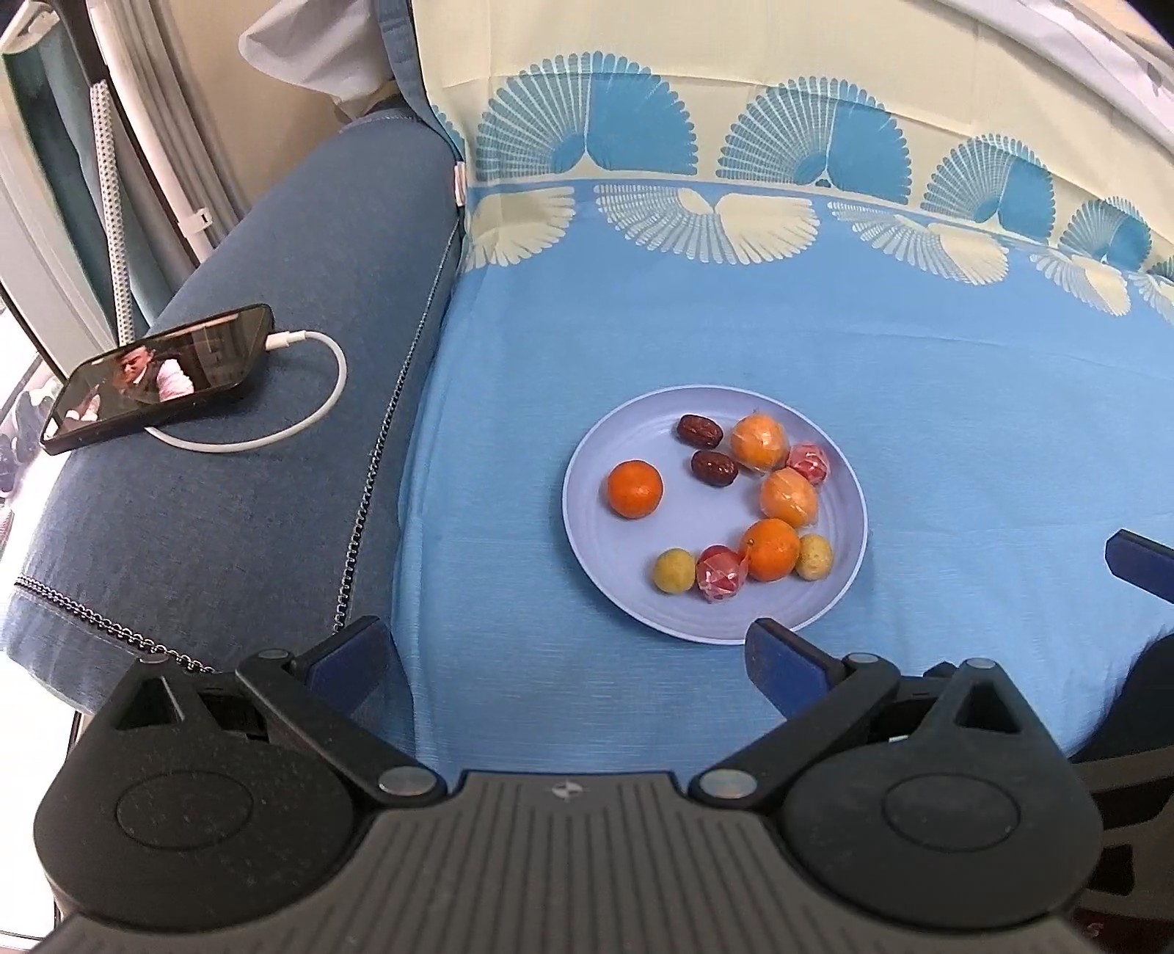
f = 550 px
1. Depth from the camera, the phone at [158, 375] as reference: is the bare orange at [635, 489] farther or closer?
farther
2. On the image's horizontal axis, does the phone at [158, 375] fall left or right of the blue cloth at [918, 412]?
left
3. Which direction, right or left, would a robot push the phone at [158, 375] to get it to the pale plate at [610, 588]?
right
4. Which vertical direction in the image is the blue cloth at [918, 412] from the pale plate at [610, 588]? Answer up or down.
up
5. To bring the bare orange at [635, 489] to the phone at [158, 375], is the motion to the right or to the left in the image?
left
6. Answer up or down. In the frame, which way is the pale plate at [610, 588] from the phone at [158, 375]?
down
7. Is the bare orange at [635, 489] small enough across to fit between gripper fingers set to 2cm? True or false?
false
